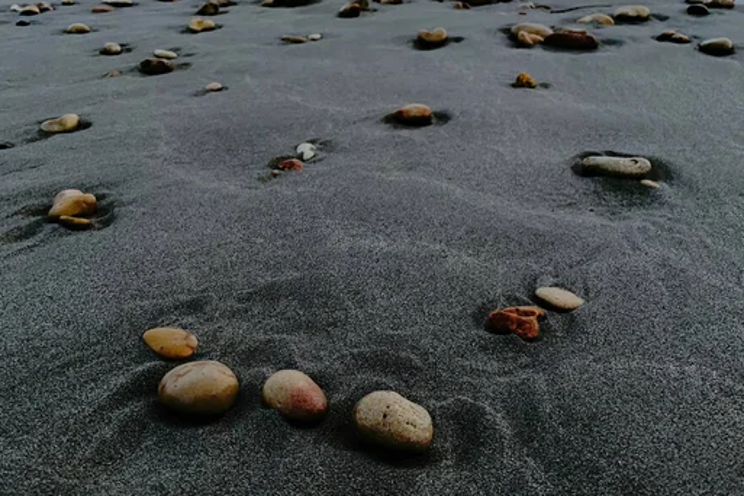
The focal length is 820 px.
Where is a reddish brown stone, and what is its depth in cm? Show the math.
Position in the image: (517, 322)
Opposite edges: (486, 321), (544, 318)
Apparent span = sqrt((544 - 486)**2 + (321 - 318)**2) = 58 px
True span ~ 5.1 cm
Distance = focal length * true span / apparent span = 820 * 5.1 / 58 = 72.1 cm
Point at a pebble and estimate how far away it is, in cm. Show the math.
Position in the image: (199, 389)
Opposite edges: (158, 390), (240, 387)
Apparent span = sqrt((240 - 158)**2 + (390 - 387)**2) = 82 px
True span ~ 6.3 cm
Distance = focal length * true span / apparent span = 820 * 6.3 / 82 = 63.0 cm
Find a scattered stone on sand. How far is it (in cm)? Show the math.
Position in the image: (393, 422)
Opposite edges: (356, 405), (432, 438)
Apparent span = sqrt((432 - 356)**2 + (438 - 405)**2) = 83 px
True span ~ 6.3 cm
Distance = focal length * true span / apparent span = 820 * 6.3 / 83 = 62.2 cm
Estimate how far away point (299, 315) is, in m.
0.76
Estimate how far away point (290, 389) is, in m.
0.65
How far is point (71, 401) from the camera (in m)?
0.66
